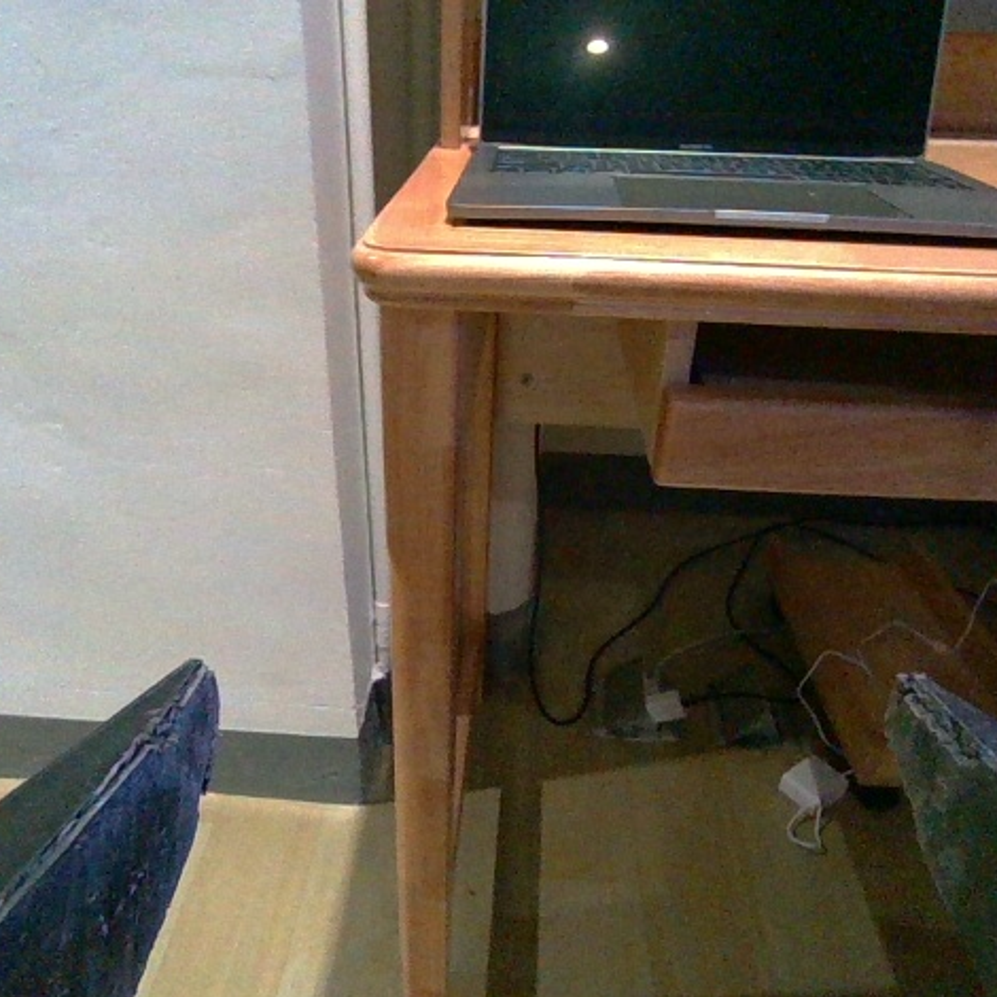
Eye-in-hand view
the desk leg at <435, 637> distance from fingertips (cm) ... 39.4
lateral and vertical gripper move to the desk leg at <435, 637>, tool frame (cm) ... left: 3.2 and down: 23.4
